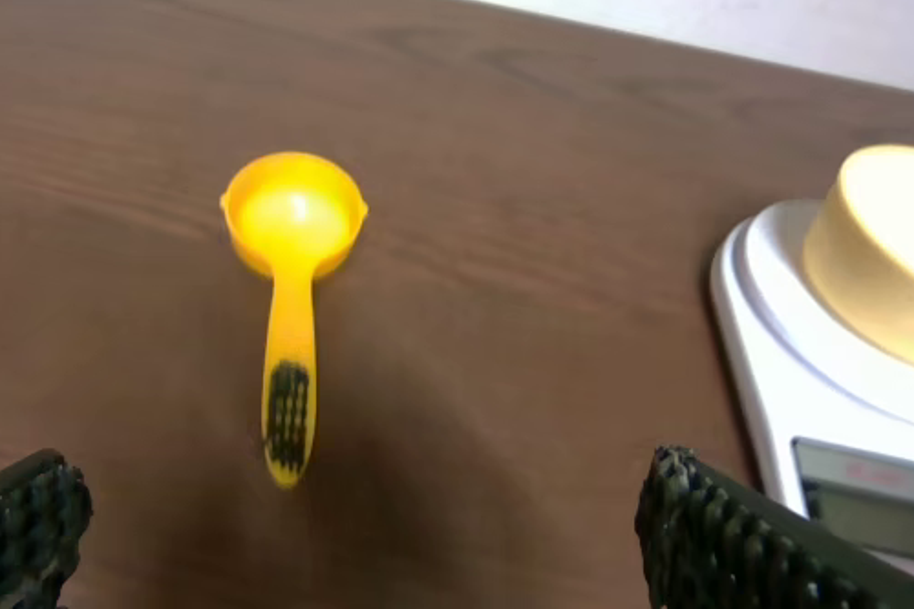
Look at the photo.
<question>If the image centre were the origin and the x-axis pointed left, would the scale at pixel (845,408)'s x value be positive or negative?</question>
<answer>negative</answer>
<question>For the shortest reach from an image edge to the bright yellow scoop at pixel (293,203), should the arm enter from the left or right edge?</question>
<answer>left</answer>
